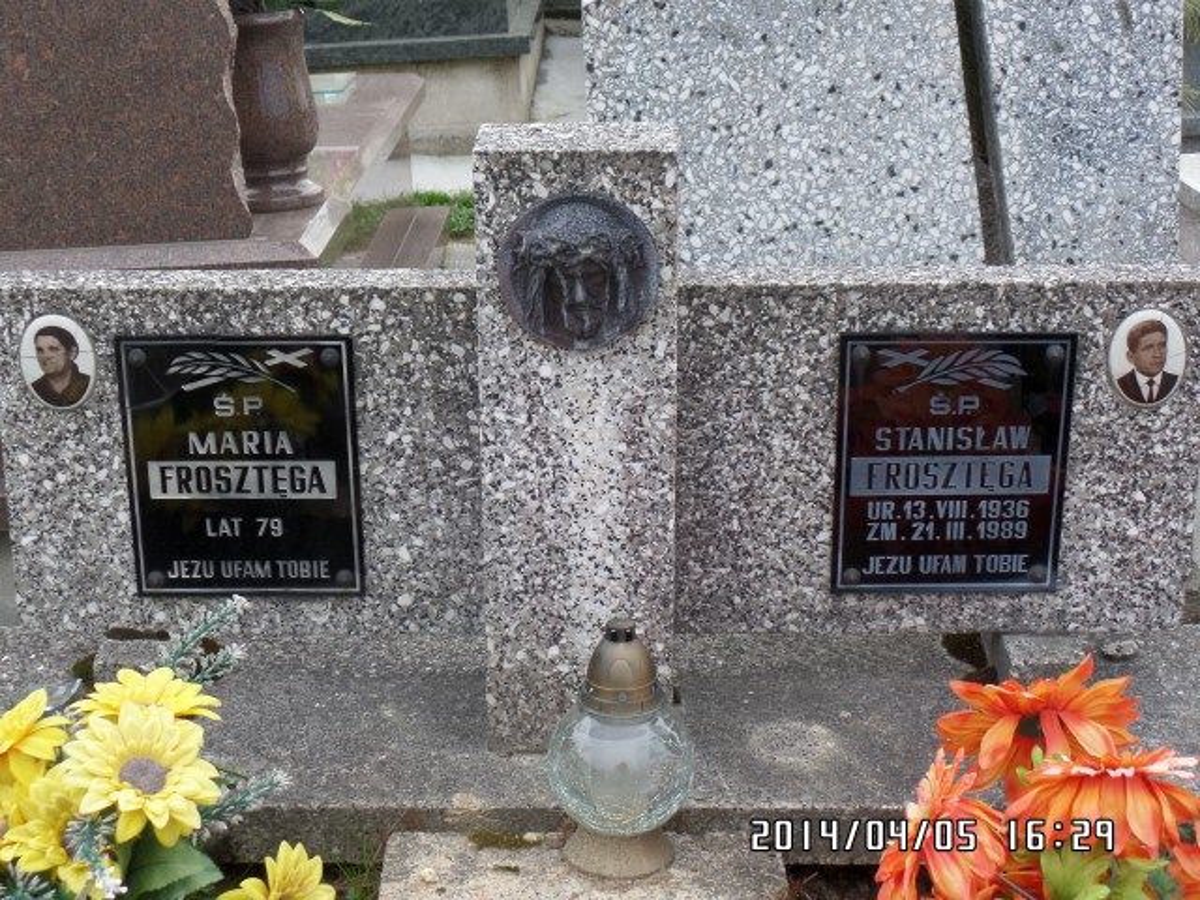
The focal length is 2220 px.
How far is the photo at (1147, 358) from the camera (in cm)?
231.5
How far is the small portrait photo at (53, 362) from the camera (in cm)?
230.6
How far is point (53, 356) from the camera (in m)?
2.30
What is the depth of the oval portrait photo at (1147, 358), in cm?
231.5
